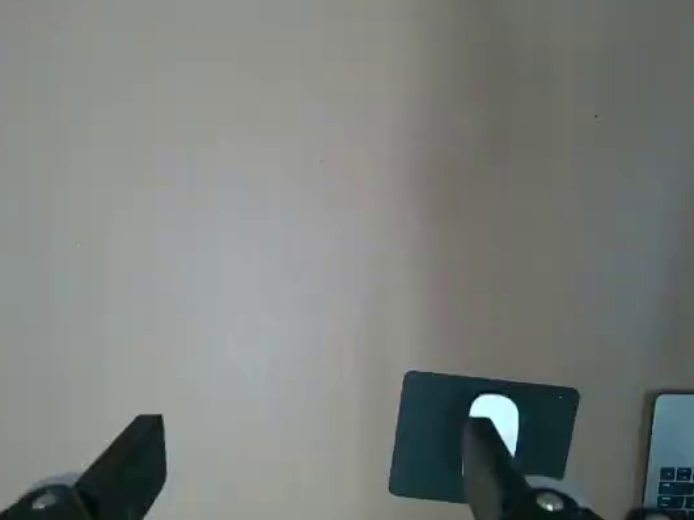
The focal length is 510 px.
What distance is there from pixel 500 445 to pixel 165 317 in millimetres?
534

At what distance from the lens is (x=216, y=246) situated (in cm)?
57.7

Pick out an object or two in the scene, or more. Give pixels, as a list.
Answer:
- mouse (502, 413)

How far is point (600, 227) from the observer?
0.56 metres

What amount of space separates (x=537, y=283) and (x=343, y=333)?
0.23 metres

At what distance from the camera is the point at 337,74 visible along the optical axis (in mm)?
542

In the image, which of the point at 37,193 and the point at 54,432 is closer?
the point at 37,193

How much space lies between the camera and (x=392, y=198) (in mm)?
563

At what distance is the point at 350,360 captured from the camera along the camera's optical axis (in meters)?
0.60

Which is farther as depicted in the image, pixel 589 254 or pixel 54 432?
pixel 54 432

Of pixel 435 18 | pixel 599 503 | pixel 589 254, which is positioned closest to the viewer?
pixel 435 18

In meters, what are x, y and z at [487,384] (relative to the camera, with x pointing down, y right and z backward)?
(0.146, 0.165, -0.595)

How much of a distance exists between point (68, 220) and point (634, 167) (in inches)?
24.96

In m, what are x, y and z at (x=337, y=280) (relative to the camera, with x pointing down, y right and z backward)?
(0.024, -0.011, -0.580)

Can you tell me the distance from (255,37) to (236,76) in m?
0.05

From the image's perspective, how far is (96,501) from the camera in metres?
0.11

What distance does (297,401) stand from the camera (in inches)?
23.84

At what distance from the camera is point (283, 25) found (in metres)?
0.54
